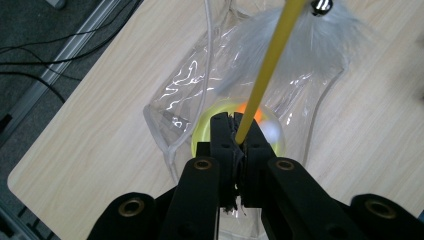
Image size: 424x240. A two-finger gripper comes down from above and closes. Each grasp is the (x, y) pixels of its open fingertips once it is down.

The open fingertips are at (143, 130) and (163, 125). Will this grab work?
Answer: Yes

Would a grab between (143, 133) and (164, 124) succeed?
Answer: Yes

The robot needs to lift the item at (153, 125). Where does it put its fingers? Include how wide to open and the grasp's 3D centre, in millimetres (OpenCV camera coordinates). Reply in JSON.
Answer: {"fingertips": [[144, 124], [158, 119]], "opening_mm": 27, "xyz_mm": [-108, 3, 387]}

